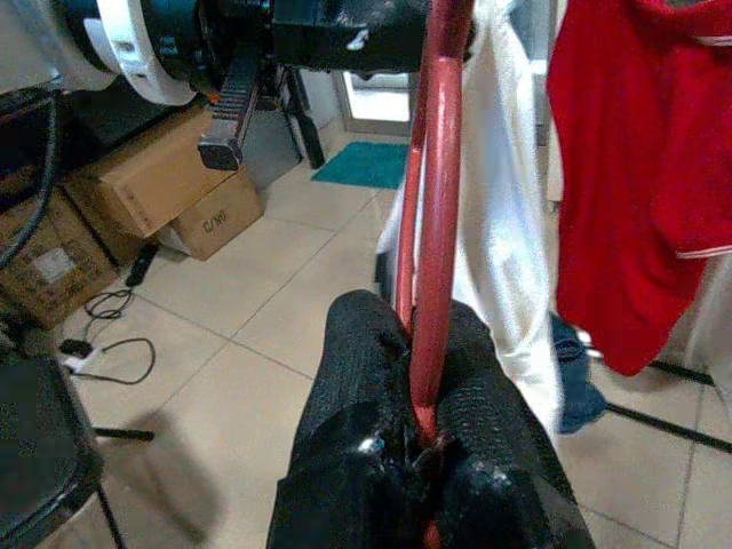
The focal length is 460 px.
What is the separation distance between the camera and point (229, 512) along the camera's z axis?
37.09 inches

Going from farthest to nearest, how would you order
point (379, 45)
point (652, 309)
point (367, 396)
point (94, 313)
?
point (94, 313), point (652, 309), point (379, 45), point (367, 396)

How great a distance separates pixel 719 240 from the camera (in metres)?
0.533

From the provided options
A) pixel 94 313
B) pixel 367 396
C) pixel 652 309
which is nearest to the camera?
pixel 367 396

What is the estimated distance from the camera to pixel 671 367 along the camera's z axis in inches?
37.58

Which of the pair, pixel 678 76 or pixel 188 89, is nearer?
pixel 188 89

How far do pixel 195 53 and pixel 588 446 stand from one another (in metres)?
0.974

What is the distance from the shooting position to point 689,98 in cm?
50.6

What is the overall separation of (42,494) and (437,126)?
0.841 meters

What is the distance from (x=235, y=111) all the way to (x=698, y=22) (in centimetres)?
51.1

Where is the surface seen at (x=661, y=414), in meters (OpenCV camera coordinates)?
(0.581, 0.285, 0.900)

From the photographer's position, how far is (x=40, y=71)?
0.592 ft

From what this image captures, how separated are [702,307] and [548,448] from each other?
3.178 ft

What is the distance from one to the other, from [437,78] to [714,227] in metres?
0.611

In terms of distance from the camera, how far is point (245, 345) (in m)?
1.314

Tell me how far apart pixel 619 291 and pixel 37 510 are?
3.052 feet

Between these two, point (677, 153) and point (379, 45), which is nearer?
point (379, 45)

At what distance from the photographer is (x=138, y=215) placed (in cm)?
150.7

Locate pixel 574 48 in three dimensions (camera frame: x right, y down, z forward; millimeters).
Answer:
(308, -326, 675)

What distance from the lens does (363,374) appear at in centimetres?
6.5

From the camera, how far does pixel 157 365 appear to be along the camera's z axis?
135.2cm

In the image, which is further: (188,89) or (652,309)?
(652,309)

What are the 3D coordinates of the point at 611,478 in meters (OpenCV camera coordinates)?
(0.454, 0.387, 0.848)
